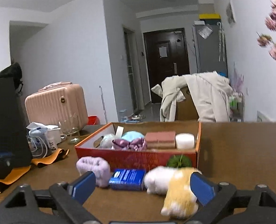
### Which one is deeper in the image, the orange box at (133,158) or the pink folded cloth at (160,139)?
a: the pink folded cloth
b: the orange box
a: the pink folded cloth

### Tell me if the white roll at (185,140) is beyond 100 cm from the camera.
a: No
b: Yes
a: No

### So how far away from us is the blue tissue pack at (127,179) in this picture?
a: 36.0 cm
b: 67.0 cm
a: 36.0 cm

### Say the depth of the white-and-yellow plush at (175,189).
a: 27.0 cm
b: 13.0 cm
a: 27.0 cm

### Which is nearer to us in this shot, the purple satin scrunchie at (128,143) or the surface at (102,64)?
a: the surface at (102,64)
b: the purple satin scrunchie at (128,143)
b: the purple satin scrunchie at (128,143)

### What's the depth of the surface at (94,152) in this frame?
a: 68.3 cm
b: 43.7 cm
b: 43.7 cm

### Compared with the surface at (114,75), is the pink suitcase at (56,104) closer to the camera?
a: Yes
b: No
a: Yes

